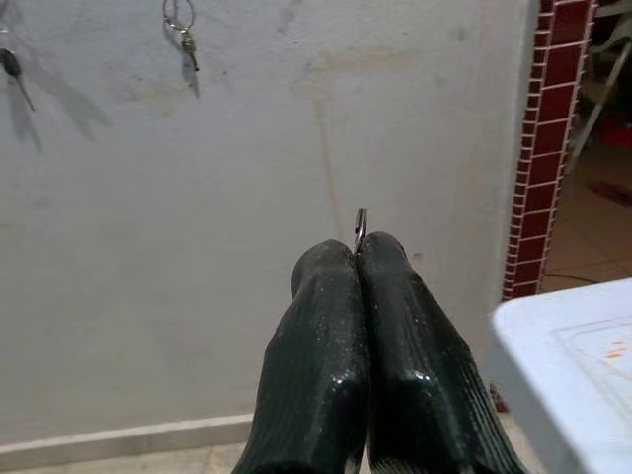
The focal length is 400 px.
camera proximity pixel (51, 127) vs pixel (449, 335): Pixel (449, 335)
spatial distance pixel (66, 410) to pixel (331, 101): 35.6 inches
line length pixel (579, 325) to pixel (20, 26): 27.7 inches
